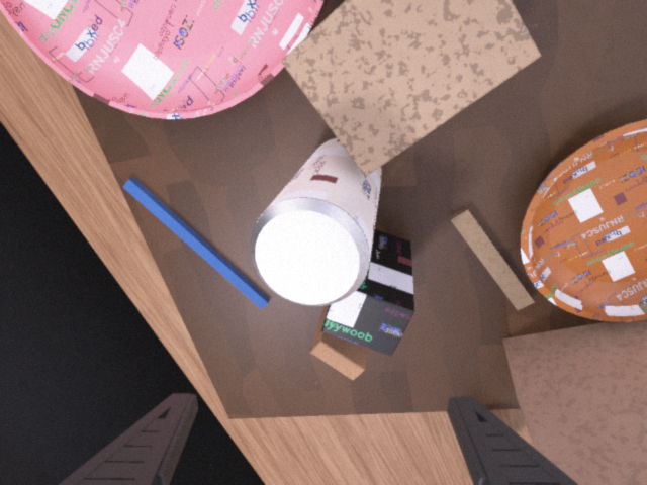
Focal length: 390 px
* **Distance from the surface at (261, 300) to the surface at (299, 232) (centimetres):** 19.3
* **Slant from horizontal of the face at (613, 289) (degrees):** 29
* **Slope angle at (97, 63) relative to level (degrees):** 31
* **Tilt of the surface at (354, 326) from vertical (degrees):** 90
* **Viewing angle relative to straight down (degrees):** 28
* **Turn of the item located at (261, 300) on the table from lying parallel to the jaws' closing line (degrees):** 44
